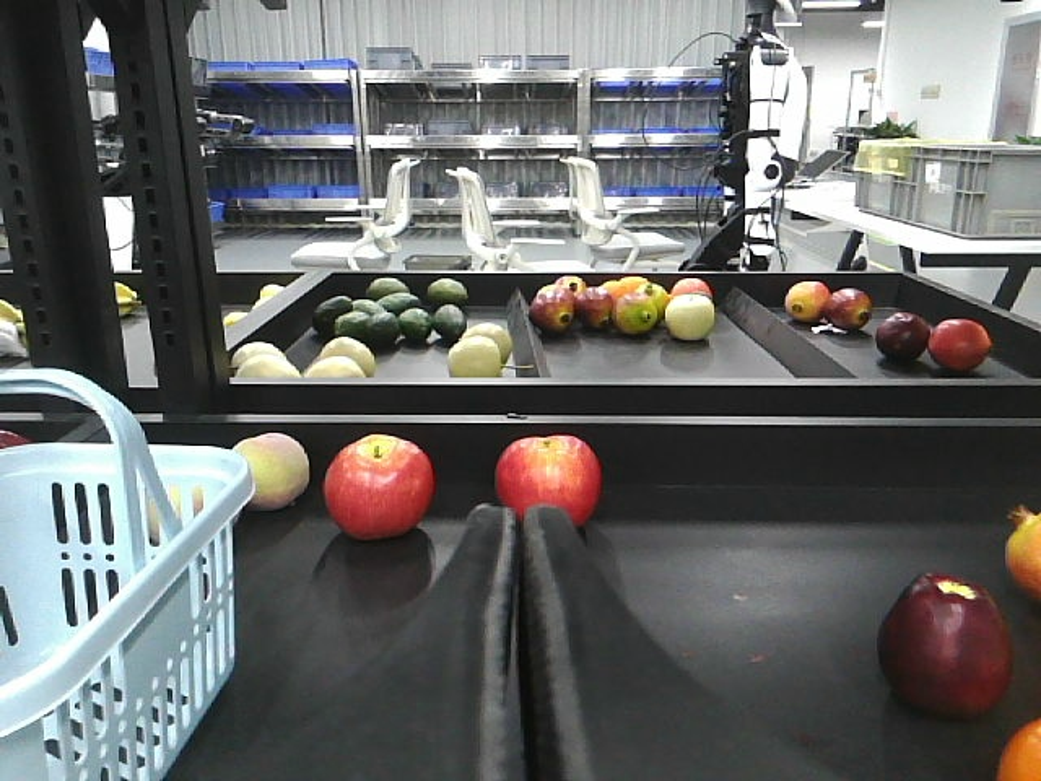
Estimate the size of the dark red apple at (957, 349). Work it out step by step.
True span ≈ 7.7 cm
Endpoints: (951, 369), (968, 318)
Span in pixels = √((968 − 951)² + (369 − 318)²) = 54 px
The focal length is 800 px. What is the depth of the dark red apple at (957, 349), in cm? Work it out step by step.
Depth = focal length × true span ÷ span in pixels = 800 × 7.7 ÷ 54 = 114.1 cm
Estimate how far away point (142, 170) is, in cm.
80.4
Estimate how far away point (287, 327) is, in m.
1.33
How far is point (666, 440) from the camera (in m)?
0.84
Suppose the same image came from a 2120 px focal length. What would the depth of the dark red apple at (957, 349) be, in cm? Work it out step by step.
Depth = focal length × true span ÷ span in pixels = 2120 × 7.7 ÷ 54 = 302.3 cm
